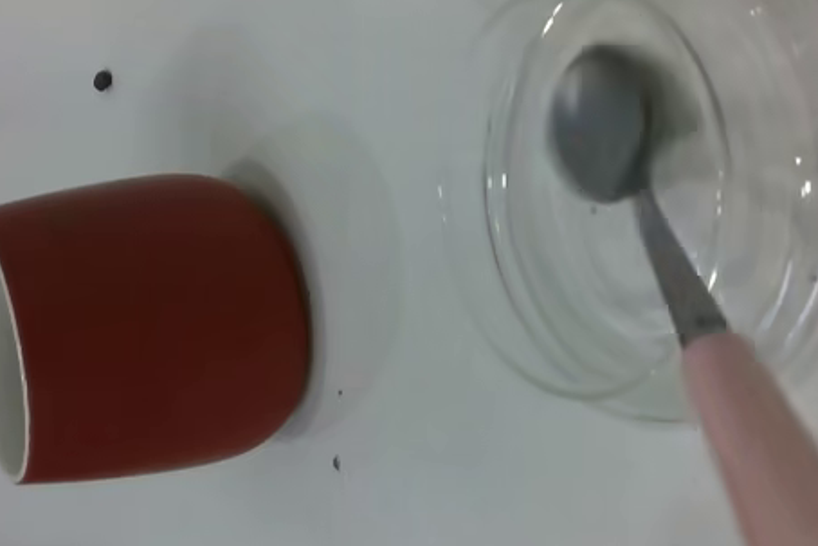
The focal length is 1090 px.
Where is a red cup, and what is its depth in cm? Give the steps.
Pixel: (137, 307)
Opposite edges: (115, 182), (156, 469)
Size in pixels = sqrt((156 - 115)^2 + (469 - 182)^2) = 290 px
Real size: about 8.7 cm
Depth = focal length * real size / size in pixels = 1090 * 8.7 / 290 = 32.7 cm
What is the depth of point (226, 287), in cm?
31.4
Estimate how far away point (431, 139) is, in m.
0.27
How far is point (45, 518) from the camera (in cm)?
68.0
